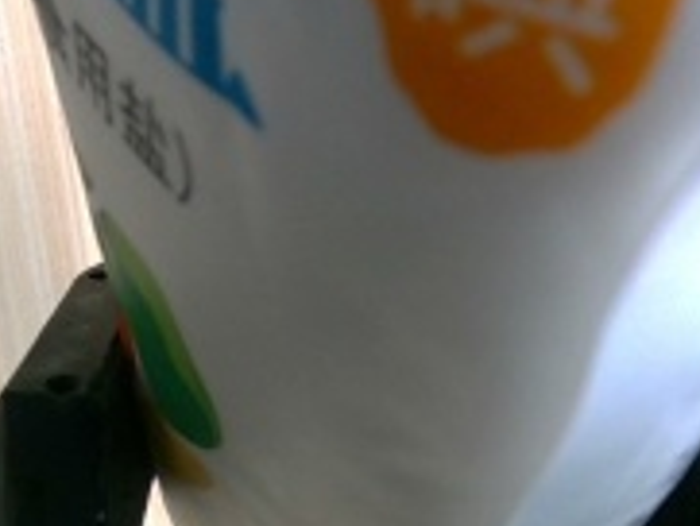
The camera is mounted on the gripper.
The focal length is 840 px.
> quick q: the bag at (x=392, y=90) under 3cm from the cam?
no
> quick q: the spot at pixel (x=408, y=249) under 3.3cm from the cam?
no
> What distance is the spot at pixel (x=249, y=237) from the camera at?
It's about 5.3cm away.
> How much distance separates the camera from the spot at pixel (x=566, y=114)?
It's roughly 4.2cm from the lens.
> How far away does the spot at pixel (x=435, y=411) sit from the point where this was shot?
It's 5.7cm away.
